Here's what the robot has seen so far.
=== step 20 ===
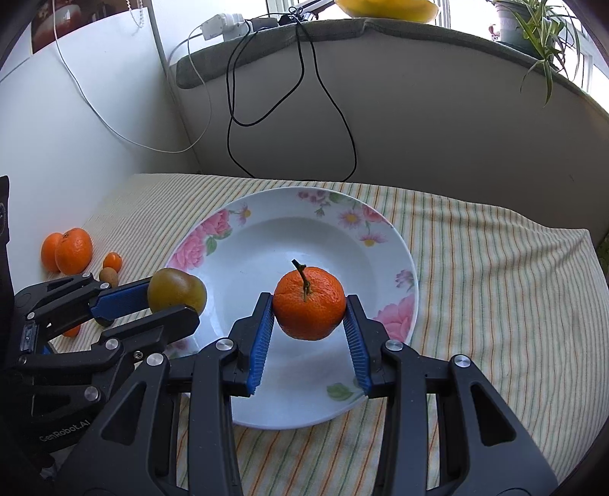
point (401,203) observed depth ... 8.5 inches
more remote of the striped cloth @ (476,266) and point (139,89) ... point (139,89)
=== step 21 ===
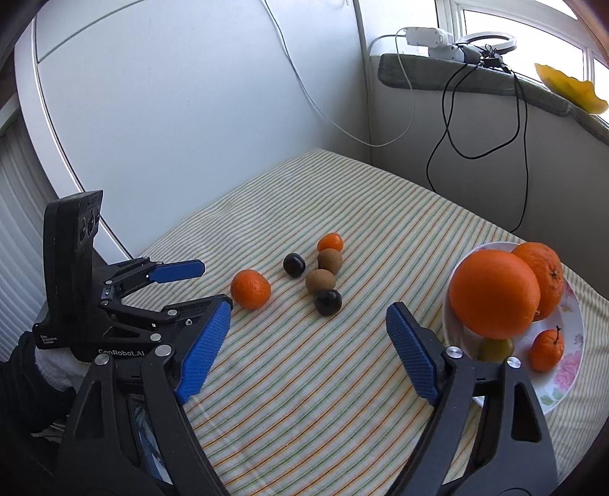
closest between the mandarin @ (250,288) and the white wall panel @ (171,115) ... the mandarin
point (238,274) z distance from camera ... 8.5 inches
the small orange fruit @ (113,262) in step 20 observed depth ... 8.1 inches
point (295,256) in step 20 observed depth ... 7.3 inches
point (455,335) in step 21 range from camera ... 5.5 inches
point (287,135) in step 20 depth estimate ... 17.0 inches
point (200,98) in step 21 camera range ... 11.2 inches
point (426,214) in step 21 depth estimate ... 10.7 inches
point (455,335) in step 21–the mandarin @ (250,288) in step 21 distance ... 7.1 inches
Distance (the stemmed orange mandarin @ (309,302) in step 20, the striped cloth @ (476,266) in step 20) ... 5.9 inches
